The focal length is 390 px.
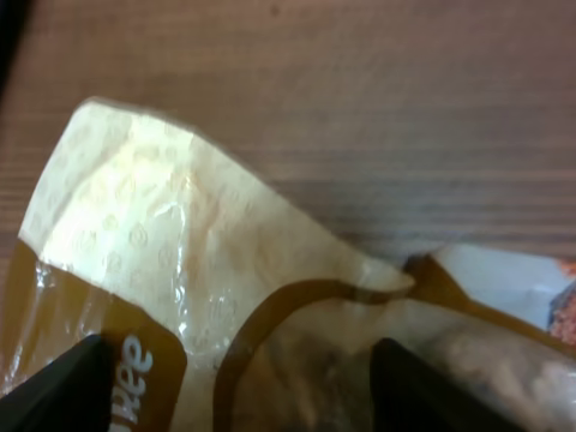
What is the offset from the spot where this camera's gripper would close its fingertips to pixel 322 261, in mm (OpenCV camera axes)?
(19, -22, 15)

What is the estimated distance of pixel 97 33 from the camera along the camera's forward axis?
13.9cm

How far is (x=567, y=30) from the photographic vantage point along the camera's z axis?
11.9cm

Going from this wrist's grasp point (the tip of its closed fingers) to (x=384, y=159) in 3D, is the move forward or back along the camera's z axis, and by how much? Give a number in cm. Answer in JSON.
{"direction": "forward", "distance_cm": 2.5}

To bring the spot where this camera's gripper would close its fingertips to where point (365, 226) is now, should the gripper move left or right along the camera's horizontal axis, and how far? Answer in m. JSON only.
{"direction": "right", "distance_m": 0.032}

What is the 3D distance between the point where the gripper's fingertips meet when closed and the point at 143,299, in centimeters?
3.2

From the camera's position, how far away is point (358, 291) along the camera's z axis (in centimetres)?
10.6

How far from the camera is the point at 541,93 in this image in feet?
0.385

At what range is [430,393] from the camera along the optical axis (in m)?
0.069

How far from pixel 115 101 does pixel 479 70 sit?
0.388ft

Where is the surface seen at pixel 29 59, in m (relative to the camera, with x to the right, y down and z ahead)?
(-0.100, -0.061, 0.141)

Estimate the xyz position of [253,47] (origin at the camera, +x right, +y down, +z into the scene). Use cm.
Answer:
(-1.2, -5.7, 13.0)

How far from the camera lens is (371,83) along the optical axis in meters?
0.124

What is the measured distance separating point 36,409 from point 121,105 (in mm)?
103

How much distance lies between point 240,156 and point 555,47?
0.097 metres

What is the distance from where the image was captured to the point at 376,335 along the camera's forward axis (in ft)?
0.331

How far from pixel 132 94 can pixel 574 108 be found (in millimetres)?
136

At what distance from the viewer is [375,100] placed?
0.123 metres

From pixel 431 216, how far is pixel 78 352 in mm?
97

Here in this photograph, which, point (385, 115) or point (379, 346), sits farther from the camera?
point (385, 115)

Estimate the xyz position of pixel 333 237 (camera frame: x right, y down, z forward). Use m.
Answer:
(0.013, 0.006, 0.114)

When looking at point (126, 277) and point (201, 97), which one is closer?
point (126, 277)

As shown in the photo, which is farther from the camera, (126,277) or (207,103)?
(207,103)

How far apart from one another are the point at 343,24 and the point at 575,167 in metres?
0.079

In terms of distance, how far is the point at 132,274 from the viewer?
3.98 inches
